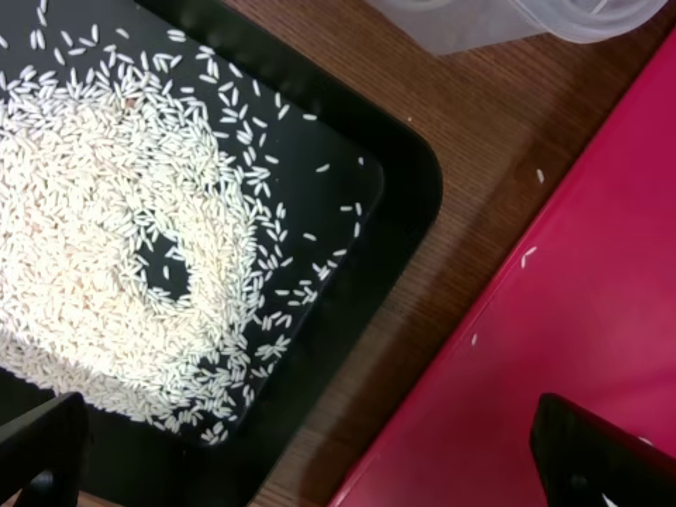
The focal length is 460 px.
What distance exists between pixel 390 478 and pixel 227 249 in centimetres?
15.6

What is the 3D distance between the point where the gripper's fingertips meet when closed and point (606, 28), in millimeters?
114

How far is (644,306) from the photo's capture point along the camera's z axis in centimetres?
25.3

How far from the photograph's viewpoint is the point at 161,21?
0.175 meters

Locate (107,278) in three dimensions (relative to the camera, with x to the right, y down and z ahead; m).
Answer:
(-0.100, 0.011, 0.194)

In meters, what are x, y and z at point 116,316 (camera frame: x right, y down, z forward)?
(-0.099, 0.028, 0.198)

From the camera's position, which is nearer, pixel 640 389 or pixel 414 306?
pixel 414 306

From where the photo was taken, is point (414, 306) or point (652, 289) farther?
point (652, 289)

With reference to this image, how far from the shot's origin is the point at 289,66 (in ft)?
0.555

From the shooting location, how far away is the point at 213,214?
19.6 cm

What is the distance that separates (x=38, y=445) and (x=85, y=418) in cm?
1.7

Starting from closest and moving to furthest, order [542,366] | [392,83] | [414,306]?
[392,83], [414,306], [542,366]

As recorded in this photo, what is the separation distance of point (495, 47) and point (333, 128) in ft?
0.269

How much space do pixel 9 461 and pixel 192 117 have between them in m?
0.147

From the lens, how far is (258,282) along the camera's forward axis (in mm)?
208

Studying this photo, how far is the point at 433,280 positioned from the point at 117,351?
0.501 ft

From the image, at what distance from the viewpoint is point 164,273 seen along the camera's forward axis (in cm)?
19.8

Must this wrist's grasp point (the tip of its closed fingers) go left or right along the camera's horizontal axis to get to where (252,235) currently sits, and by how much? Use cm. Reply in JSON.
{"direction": "left", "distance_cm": 3.2}

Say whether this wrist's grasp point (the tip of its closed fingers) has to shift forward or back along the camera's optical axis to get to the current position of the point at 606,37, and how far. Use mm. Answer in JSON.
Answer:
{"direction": "forward", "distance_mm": 19}

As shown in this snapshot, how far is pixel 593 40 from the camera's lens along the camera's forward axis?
4.47 inches

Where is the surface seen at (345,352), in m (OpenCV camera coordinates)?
(0.003, 0.044, 0.201)

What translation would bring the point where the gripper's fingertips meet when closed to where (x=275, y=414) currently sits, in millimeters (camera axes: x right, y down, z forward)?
(-25, 44, 124)

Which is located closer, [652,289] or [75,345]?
[75,345]

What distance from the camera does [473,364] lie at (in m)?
0.242

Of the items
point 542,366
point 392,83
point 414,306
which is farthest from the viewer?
point 542,366

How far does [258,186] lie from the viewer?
19.8cm

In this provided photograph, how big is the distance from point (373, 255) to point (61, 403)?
142 millimetres
